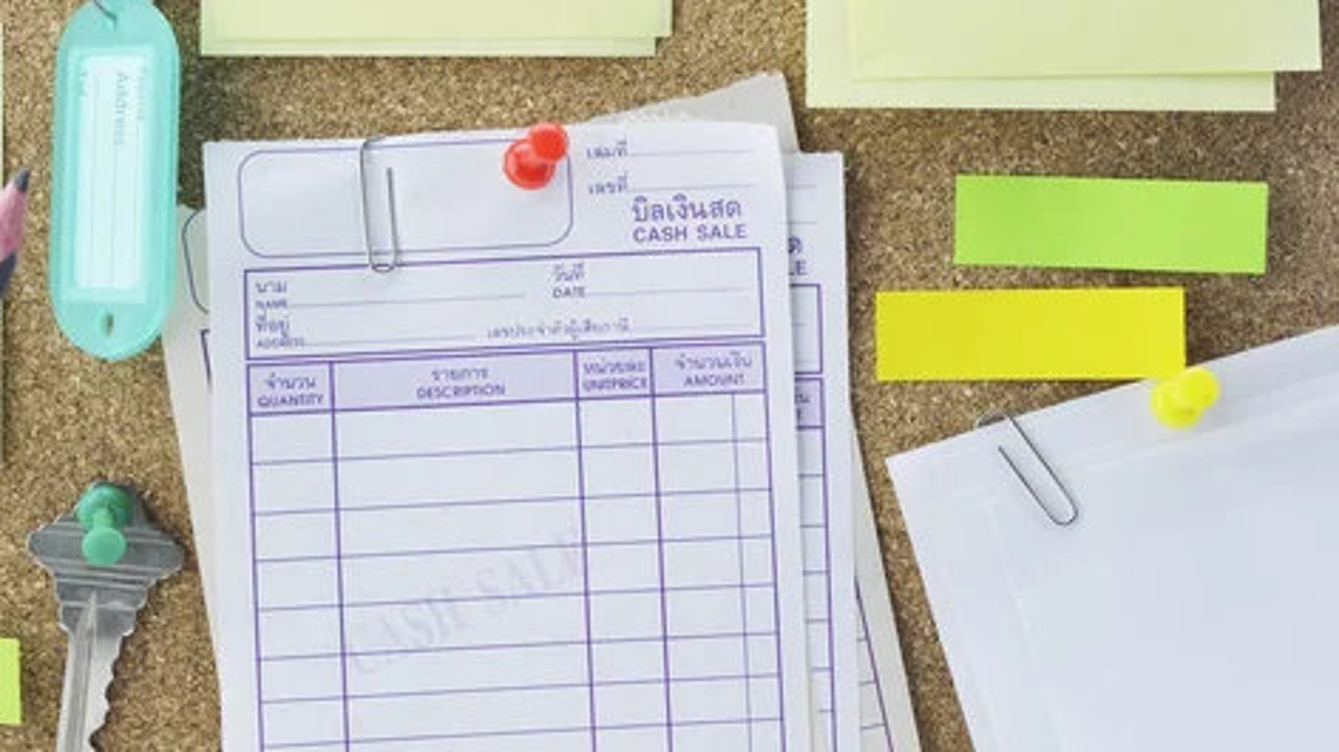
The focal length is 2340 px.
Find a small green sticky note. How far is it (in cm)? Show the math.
Position in the image: (1110, 225)
Edges: (957, 219), (1266, 228)
Span in pixels = √((1266 − 957)² + (228 − 219)²) = 309 px
Physical span ≈ 5.1 cm
Distance = focal length × physical span ÷ span in pixels = 2340 × 5.1 ÷ 309 = 38.6 cm
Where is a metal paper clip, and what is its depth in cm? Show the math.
Position in the image: (392, 217)
Edges: (367, 137), (387, 271)
Span in pixels = √((387 − 367)² + (271 − 137)²) = 135 px
Physical span ≈ 2.2 cm
Distance = focal length × physical span ÷ span in pixels = 2340 × 2.2 ÷ 135 = 38.1 cm
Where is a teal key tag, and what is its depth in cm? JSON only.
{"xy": [114, 168], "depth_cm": 37.1}
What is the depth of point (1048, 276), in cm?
38.6
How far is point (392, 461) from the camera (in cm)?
37.8
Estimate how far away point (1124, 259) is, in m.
0.38
